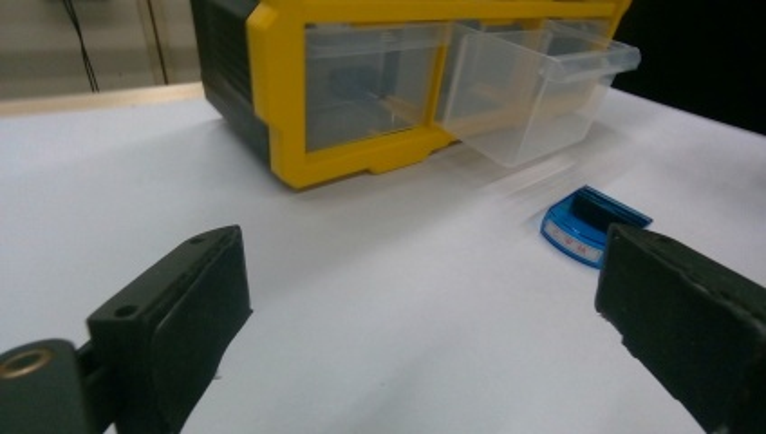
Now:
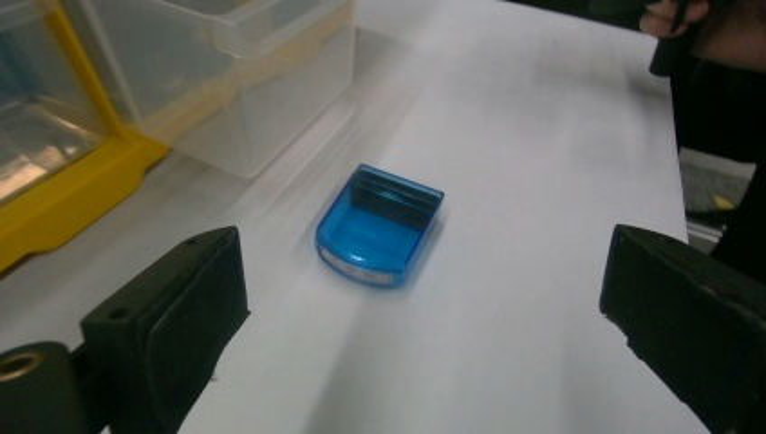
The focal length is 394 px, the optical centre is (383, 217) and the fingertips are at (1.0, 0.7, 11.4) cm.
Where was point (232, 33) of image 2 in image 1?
[556, 66]
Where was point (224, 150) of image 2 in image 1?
[497, 149]
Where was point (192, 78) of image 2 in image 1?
[499, 103]
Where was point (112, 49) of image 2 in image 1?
[458, 75]
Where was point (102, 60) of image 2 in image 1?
[445, 80]
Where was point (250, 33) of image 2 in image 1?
[566, 68]
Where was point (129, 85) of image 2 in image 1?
[454, 99]
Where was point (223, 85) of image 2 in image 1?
[517, 111]
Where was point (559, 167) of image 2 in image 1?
out of view
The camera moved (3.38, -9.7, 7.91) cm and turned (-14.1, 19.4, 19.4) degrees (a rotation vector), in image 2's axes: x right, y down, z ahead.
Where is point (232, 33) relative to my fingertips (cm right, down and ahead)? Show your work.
Same point in image 1: (556, 66)
Lens distortion: small
Corrected for the turn = (556, 66) rotated by (14.1, -19.4, -19.4) degrees = (348, -76)
Shift in x = 348 - 232 = 116 px
Pixels from centre = 348 - 383 = -35 px
Depth = (focal length * move right - pixels from centre * move ahead) / shift = (394 * 3.38 - (-35) * 7.91) / 116 = (1331.72 - (-276.85)) / 116 = 1608.57 / 116 = 13.9 cm
Right of the camera = (x - centre x) * depth / focal length = (232 - 383) * 13.9 / 394 = -5.3 cm
Down from the camera = (y - centre y) * depth / focal length = (33 - 217) * 13.9 / 394 = -6.5 cm
Offset = (right, down, depth) - fingertips = (-5.3, -6.5, 13.9) - (1.0, 0.7, 11.4) = (-6.3, -7.2, 2.5) cm
Between the fingers? no
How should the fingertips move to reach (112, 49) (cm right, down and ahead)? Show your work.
Same point in image 1: (458, 75)
Lens distortion: small
Corrected for the turn = (458, 75) rotated by (14.1, -19.4, -19.4) degrees = (248, -46)
Shift in x = 248 - 112 = 136 px
Pixels from centre = 248 - 383 = -135 px
Depth = (focal length * move right - pixels from centre * move ahead) / shift = (394 * 3.38 - (-135) * 7.91) / 136 = (1331.72 - (-1067.85)) / 136 = 2399.57 / 136 = 17.6 cm
Right of the camera = (x - centre x) * depth / focal length = (112 - 383) * 17.6 / 394 = -12.1 cm
Down from the camera = (y - centre y) * depth / focal length = (49 - 217) * 17.6 / 394 = -7.5 cm
Offset = (right, down, depth) - fingertips = (-12.1, -7.5, 17.6) - (1.0, 0.7, 11.4) = (-13.1, -8.2, 6.2) cm
Between the fingers? no
